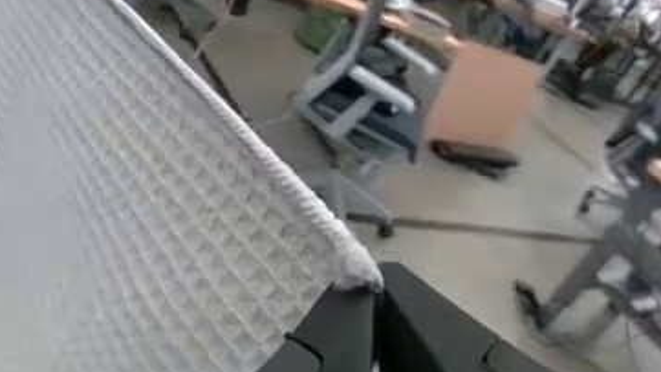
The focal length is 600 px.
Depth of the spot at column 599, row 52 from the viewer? Approximately 5.64 m.
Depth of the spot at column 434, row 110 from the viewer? Approximately 3.51 m.
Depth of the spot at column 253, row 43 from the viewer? Approximately 3.73 m.
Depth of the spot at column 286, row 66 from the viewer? Approximately 3.64 m.
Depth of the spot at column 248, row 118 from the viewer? Approximately 2.86 m.
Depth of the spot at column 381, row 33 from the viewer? Approximately 2.44 m.
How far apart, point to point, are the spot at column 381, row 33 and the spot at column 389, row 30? roughly 0.09 m
